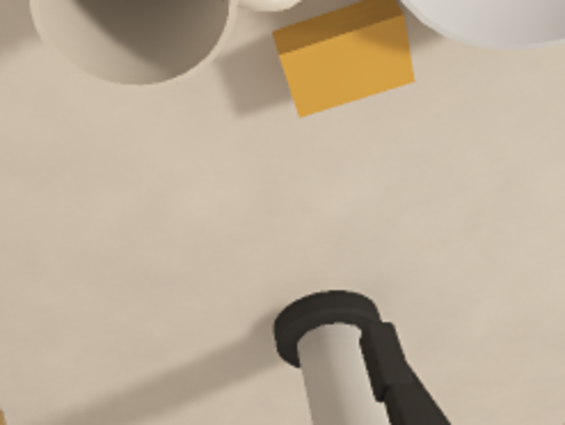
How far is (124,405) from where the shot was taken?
24.53 inches

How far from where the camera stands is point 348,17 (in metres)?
0.35

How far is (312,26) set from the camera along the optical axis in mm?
351

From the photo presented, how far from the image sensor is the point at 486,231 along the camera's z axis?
0.52 meters

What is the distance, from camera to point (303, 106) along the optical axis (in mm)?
368

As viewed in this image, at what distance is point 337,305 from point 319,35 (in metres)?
0.25

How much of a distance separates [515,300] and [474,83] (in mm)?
246

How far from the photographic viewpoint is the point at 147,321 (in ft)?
1.75

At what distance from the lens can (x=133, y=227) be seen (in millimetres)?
453

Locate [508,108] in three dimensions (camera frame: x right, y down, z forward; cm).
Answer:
(14.2, -6.7, 42.9)

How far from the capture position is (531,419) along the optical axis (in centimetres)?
75.4

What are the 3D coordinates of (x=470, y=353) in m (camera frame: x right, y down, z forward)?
(0.169, 0.127, 0.639)

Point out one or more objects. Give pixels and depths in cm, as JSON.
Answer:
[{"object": "block", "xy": [346, 53], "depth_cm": 34.8}]
